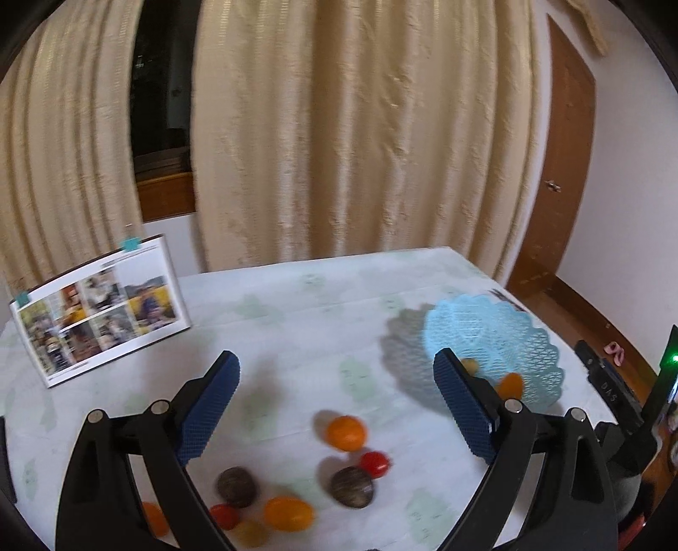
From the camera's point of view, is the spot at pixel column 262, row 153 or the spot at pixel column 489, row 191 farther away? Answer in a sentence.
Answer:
Between the spot at pixel column 262, row 153 and the spot at pixel column 489, row 191, the one that lies farther from the camera is the spot at pixel column 489, row 191.
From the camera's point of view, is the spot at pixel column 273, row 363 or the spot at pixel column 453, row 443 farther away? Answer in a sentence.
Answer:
Between the spot at pixel column 273, row 363 and the spot at pixel column 453, row 443, the one that lies farther from the camera is the spot at pixel column 273, row 363.
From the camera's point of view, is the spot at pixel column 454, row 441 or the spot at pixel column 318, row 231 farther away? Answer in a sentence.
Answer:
Between the spot at pixel column 454, row 441 and the spot at pixel column 318, row 231, the one that lies farther from the camera is the spot at pixel column 318, row 231.
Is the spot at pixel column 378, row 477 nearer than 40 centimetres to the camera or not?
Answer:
yes
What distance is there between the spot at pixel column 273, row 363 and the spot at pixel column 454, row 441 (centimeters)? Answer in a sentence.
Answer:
The spot at pixel column 273, row 363 and the spot at pixel column 454, row 441 are 23.6 centimetres apart.
